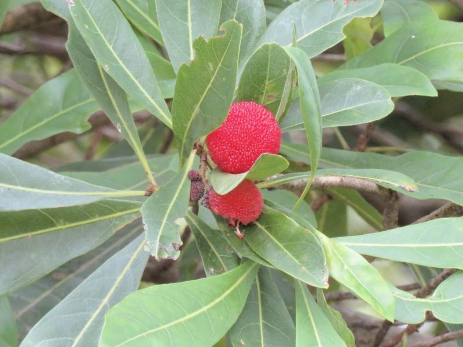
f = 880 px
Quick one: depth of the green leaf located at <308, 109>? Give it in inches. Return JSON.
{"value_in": 9.3}
